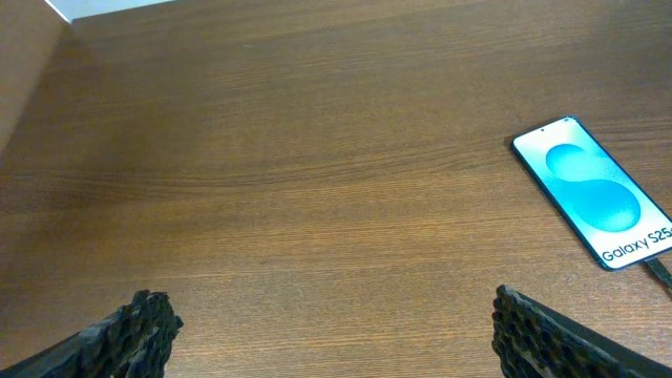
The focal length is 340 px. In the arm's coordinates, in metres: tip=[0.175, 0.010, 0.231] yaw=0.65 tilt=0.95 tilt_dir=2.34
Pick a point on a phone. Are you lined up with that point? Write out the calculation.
Phone: at (616, 219)
Where the gripper would land if lowered vertically: (379, 352)
Gap right in the image ≈ 0.229 m
Gap up in the image ≈ 0.111 m
Image right, in the arm's axes = (cos(yaw), sin(yaw)) = (cos(0.65), sin(0.65)) = (0.796, 0.605)
Image up, in the arm's axes = (-sin(yaw), cos(yaw)) = (-0.605, 0.796)
Move = gap right * image right + gap up * image up = 0.229 * (0.796, 0.605) + 0.111 * (-0.605, 0.796) = (0.115, 0.227) m
Goal = tip + move = (0.175, 0.010) + (0.115, 0.227) = (0.290, 0.237) m
Length of the move = sqrt(0.115^2 + 0.227^2) = 0.254 m
Lined up (within 0.02 m)? 0.254 >= 0.02, so no
